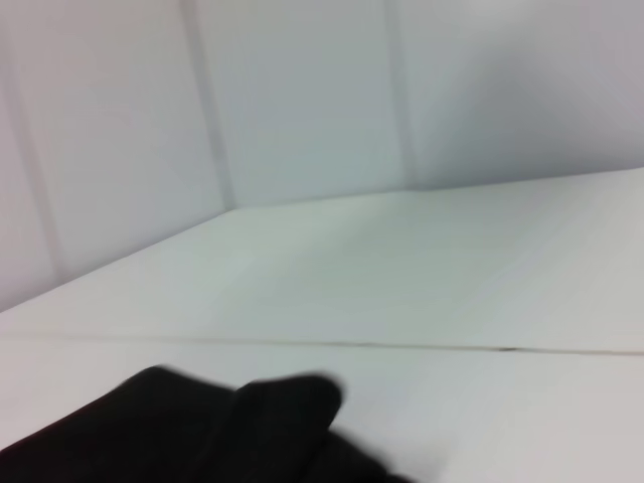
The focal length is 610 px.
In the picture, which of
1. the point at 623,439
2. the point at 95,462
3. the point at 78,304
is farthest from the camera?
the point at 78,304

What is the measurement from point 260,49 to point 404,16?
283mm

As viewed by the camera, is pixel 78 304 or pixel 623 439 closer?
pixel 623 439

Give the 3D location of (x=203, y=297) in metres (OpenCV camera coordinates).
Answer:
(-0.151, 0.067, 0.738)

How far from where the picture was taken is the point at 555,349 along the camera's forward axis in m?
0.421

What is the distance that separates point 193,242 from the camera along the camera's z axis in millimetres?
1095

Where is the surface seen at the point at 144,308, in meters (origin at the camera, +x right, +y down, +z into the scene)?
(-0.224, 0.081, 0.746)

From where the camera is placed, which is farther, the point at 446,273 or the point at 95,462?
the point at 446,273

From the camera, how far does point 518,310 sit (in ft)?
1.638

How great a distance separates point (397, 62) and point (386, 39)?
42 mm

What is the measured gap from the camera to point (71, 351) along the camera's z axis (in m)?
0.644

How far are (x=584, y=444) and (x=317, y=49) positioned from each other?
0.892 metres

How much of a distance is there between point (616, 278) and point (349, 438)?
11.64 inches

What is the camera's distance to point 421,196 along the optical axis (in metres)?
1.062

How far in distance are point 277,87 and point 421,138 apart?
29.1cm

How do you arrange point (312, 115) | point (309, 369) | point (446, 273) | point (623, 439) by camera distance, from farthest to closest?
point (312, 115), point (446, 273), point (309, 369), point (623, 439)

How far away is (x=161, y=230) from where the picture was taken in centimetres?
113.6

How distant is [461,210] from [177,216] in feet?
1.818

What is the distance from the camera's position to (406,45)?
100.0cm

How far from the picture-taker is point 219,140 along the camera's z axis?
122.2cm

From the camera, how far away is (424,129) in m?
1.030

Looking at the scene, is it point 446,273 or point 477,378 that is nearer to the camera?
point 477,378

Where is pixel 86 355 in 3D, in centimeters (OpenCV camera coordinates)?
(-24.6, 11.5, 62.3)
